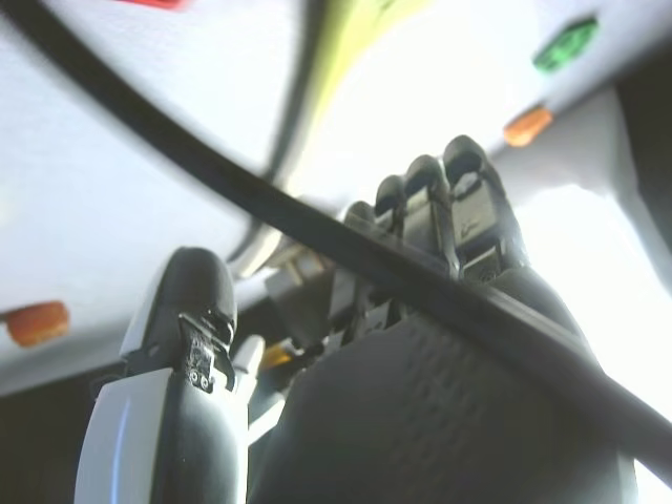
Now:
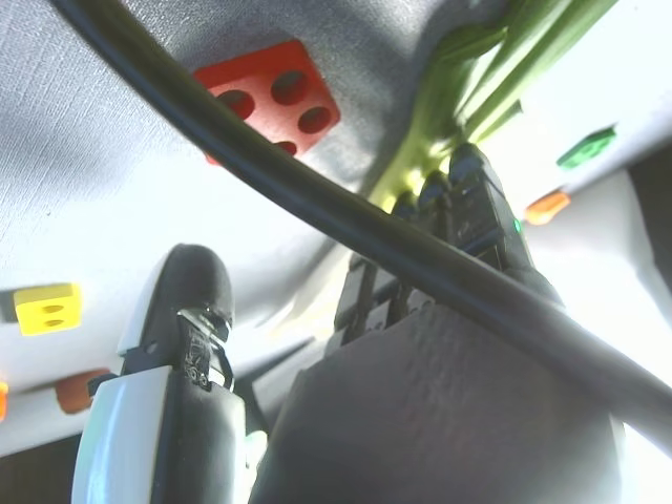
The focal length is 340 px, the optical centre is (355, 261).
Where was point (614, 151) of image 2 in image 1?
[599, 57]
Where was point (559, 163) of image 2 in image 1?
[534, 60]
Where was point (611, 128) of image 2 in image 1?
[592, 15]
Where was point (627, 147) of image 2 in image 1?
[613, 53]
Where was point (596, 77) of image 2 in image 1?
out of view
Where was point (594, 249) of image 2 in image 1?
[578, 175]
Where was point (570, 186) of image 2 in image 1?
[553, 102]
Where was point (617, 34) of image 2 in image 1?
out of view
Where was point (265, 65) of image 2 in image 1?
out of view
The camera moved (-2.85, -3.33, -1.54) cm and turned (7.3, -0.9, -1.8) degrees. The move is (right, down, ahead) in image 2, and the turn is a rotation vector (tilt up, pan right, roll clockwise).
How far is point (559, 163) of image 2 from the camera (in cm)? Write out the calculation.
Match in image 1: (534, 60)
Lens distortion: small
Corrected for the turn = (534, 60) rotated by (-7.3, 0.9, 1.8) degrees = (535, 119)
Disparity in y = 119 - 163 = -44 px
Pixels from centre = 119 - 261 = -142 px
Depth = (focal length × move down - pixels from centre × move ahead) / disparity = (340 × (-3.33) - (-142) × (-1.54)) / (-44) = (-1132.2 - 218.68) / (-44) = -1350.88 / (-44) = 30.7 cm
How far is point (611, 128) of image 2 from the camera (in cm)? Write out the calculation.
Match in image 1: (592, 15)
Lens distortion: small
Corrected for the turn = (592, 15) rotated by (-7.3, 0.9, 1.8) degrees = (588, 80)
Disparity in y = 80 - 128 = -48 px
Pixels from centre = 80 - 261 = -181 px
Depth = (focal length × move down - pixels from centre × move ahead) / disparity = (340 × (-3.33) - (-181) × (-1.54)) / (-48) = (-1132.2 - 278.74) / (-48) = -1410.94 / (-48) = 29.4 cm
